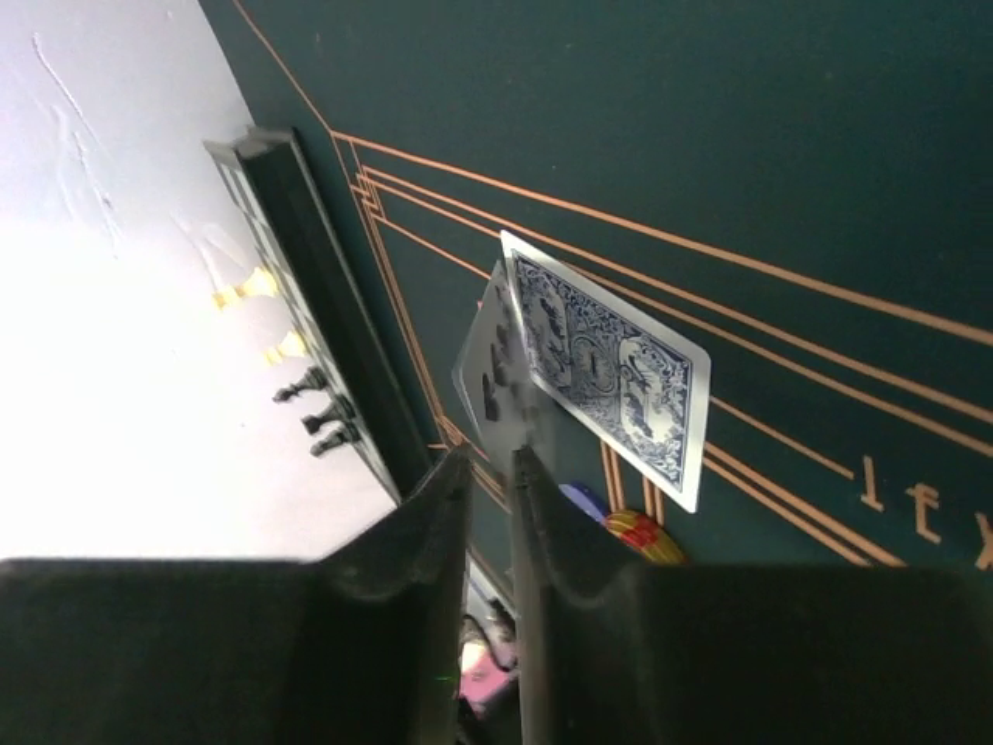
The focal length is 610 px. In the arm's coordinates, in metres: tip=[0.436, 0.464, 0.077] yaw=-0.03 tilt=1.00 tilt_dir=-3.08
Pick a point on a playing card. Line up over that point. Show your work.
Playing card: at (618, 371)
Where the gripper would land: (647, 371)
Error right in the image ≈ -0.010 m
Error up in the image ≈ -0.011 m
Image right, in the arm's axes = (cos(yaw), sin(yaw)) = (cos(-0.03), sin(-0.03)) = (1.000, -0.030)
Image up, in the arm's axes = (-sin(yaw), cos(yaw)) = (0.030, 1.000)
Move = error right * image right + error up * image up = -0.010 * (1.000, -0.030) + (-0.011) * (0.030, 1.000) = (-0.010, -0.011) m
Goal = tip + move = (0.436, 0.464) + (-0.010, -0.011) = (0.426, 0.453) m
Length of the move = sqrt((-0.010)^2 + (-0.011)^2) = 0.015 m
Lined up already (within 0.02 m)? 0.015 < 0.02, so yes
